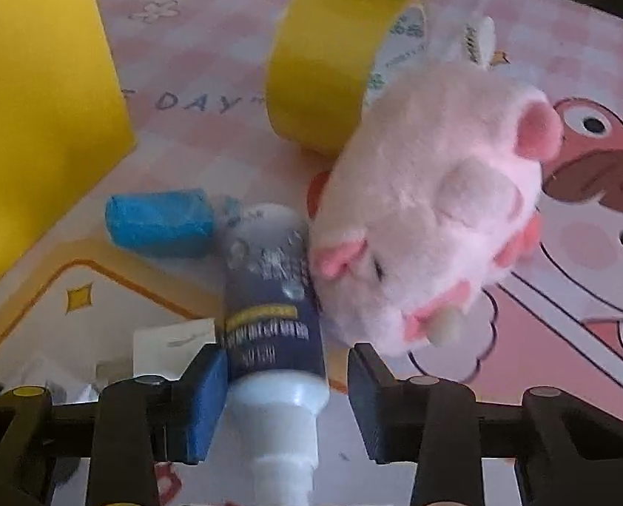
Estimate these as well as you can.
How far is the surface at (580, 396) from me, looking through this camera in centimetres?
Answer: roughly 18.2 centimeters
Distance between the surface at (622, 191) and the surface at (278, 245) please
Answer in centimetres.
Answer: roughly 17.7 centimeters
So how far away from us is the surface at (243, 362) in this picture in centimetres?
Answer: roughly 16.5 centimeters
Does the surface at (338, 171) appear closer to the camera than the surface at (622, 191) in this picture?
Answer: yes
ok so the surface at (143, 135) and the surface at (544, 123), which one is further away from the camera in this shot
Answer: the surface at (143, 135)
